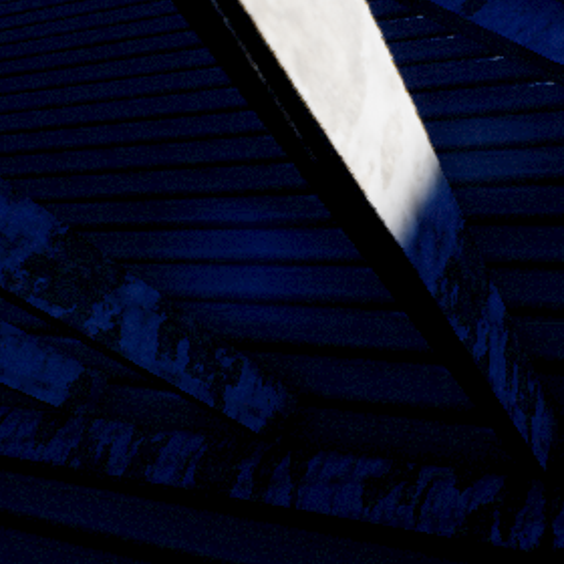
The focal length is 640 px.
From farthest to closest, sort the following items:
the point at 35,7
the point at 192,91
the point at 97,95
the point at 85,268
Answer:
the point at 35,7 → the point at 97,95 → the point at 192,91 → the point at 85,268

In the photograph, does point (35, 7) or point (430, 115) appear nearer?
point (430, 115)

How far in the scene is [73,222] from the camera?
310cm

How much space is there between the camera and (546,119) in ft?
7.01

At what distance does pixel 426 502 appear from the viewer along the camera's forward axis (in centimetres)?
173

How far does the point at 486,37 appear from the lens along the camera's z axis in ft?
6.43

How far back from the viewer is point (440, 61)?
2.51m

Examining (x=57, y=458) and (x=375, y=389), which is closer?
(x=375, y=389)

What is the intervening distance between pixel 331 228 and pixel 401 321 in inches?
19.4

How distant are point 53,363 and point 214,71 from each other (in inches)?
63.7

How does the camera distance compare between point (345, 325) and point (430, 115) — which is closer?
point (345, 325)

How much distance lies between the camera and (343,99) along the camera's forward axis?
1.87 feet

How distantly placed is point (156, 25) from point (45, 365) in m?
2.20

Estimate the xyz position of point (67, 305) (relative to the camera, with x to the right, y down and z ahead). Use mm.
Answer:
(-405, 34, 1348)

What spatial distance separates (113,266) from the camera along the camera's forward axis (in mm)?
1440

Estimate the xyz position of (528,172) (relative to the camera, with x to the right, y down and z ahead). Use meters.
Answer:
(0.85, -0.38, 2.08)

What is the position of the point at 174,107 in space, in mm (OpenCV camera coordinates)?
(-513, -869, 3191)

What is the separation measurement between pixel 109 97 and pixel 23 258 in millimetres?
2468

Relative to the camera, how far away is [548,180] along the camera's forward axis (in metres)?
2.03

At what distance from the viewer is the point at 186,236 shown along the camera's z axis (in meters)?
2.71

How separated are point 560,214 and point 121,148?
2.13 metres

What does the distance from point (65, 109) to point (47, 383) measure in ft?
6.14

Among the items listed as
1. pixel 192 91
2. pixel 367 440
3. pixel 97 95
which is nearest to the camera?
pixel 367 440
